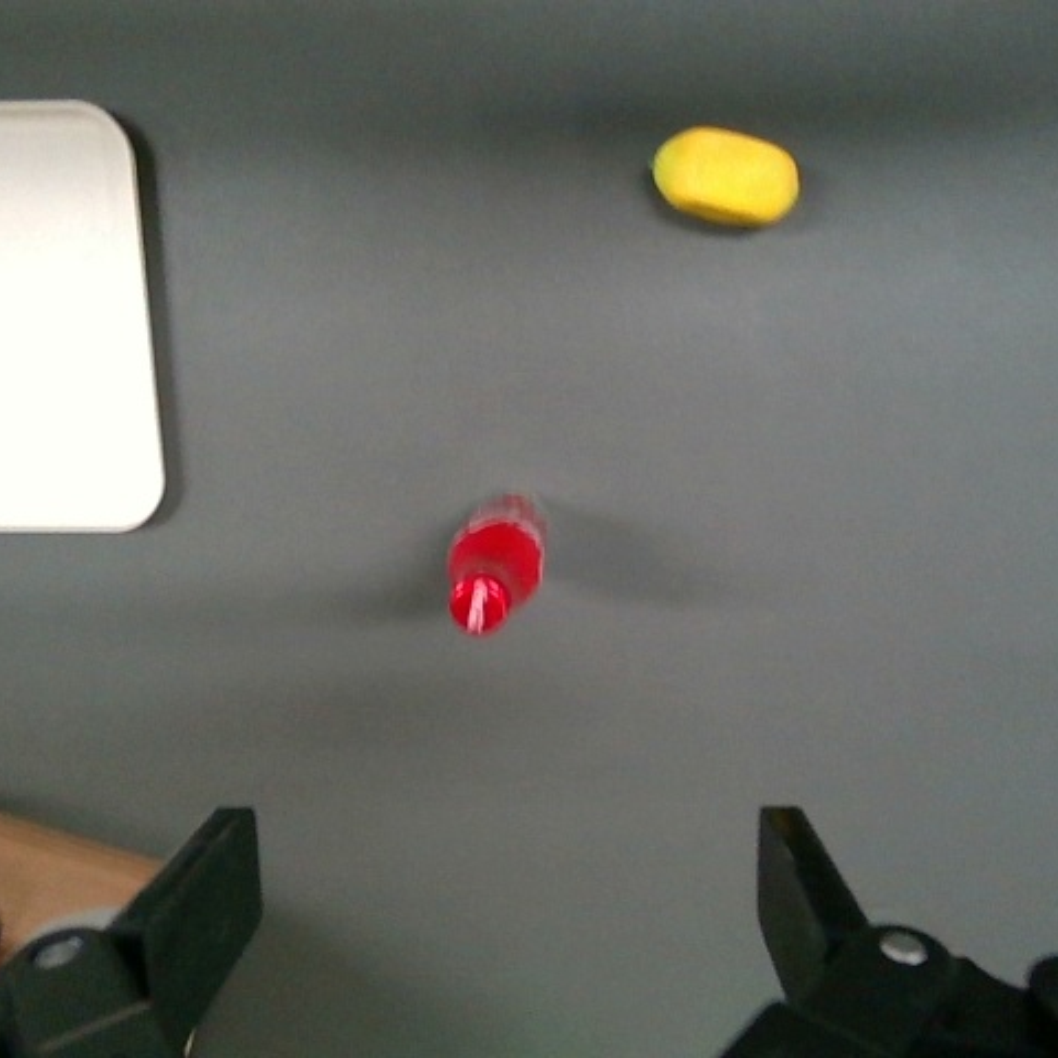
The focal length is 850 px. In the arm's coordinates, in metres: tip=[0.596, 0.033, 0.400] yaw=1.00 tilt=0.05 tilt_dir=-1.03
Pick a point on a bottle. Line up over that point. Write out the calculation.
Bottle: at (494, 552)
Going straight down, the gripper lands at: (556, 499)
Gap right in the picture ≈ -0.026 m
Gap up in the picture ≈ -0.005 m
Picture right, in the arm's axes = (cos(yaw), sin(yaw)) = (cos(1.00), sin(1.00)) = (0.540, 0.841)
Picture up, in the arm's axes = (-sin(yaw), cos(yaw)) = (-0.841, 0.540)
Move = gap right · picture right + gap up · picture up = -0.026 · (0.540, 0.841) + (-0.005) · (-0.841, 0.540) = (-0.010, -0.025) m
New position = tip + move = (0.596, 0.033) + (-0.010, -0.025) = (0.586, 0.008) m
Distance to move = √((-0.010)² + (-0.025)²) = 0.027 m
Lined up before moving (within 0.02 m)? 0.027 ≥ 0.02, so no
